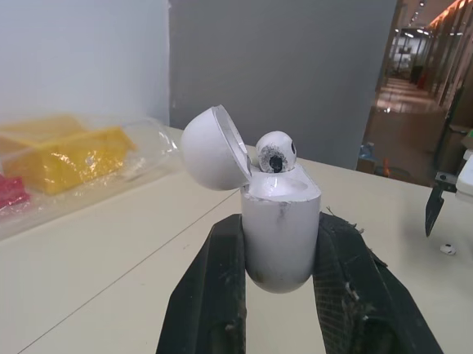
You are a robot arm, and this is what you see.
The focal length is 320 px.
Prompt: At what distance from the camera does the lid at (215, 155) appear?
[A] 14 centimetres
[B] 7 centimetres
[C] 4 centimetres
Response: B

